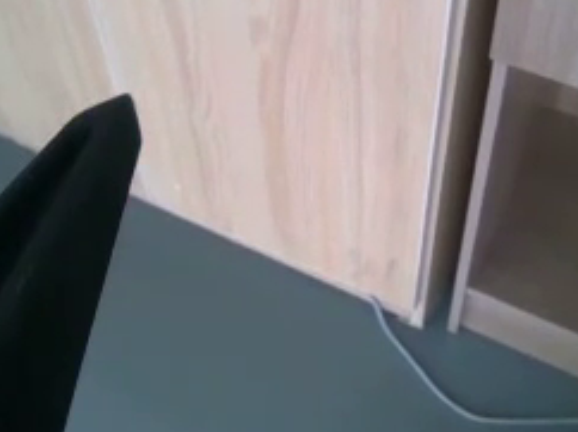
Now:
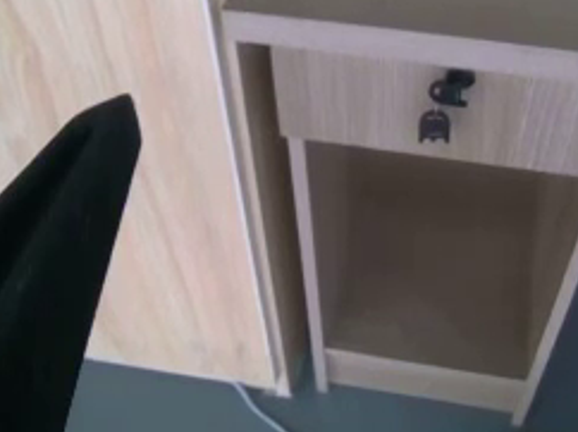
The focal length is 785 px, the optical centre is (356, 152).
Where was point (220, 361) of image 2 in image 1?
[371, 273]
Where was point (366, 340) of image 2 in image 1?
[506, 291]
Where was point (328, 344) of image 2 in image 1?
[470, 284]
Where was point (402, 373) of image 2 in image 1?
[533, 330]
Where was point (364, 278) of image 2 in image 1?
[515, 235]
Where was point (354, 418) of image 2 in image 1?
[476, 363]
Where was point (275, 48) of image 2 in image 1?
out of view
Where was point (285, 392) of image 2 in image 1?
[418, 323]
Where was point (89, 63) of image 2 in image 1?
out of view
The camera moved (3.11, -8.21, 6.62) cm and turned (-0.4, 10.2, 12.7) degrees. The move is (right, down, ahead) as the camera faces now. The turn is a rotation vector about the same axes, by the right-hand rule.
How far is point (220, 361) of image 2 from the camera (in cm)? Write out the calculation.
Match in image 1: (371, 273)
Lens distortion: small
With the camera's turn undone = (371, 273) rotated by (0.4, -10.2, -12.7) degrees = (257, 278)
Disparity in y = 278 - 361 = -83 px
Pixels from centre = 278 - 152 = 126 px
Depth = (focal length · move down - pixels from centre · move ahead) / disparity = (785 · (-8.21) - 126 · 6.62) / (-83) = (-6444.85 - 834.12) / (-83) = -7278.97 / (-83) = 87.7 cm
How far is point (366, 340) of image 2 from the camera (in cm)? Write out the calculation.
Match in image 1: (506, 291)
Lens distortion: small
With the camera's turn undone = (506, 291) rotated by (0.4, -10.2, -12.7) degrees = (391, 262)
Disparity in y = 262 - 340 = -78 px
Pixels from centre = 262 - 152 = 110 px
Depth = (focal length · move down - pixels from centre · move ahead) / disparity = (785 · (-8.21) - 110 · 6.62) / (-78) = (-6444.85 - 728.2) / (-78) = -7173.05 / (-78) = 92.0 cm
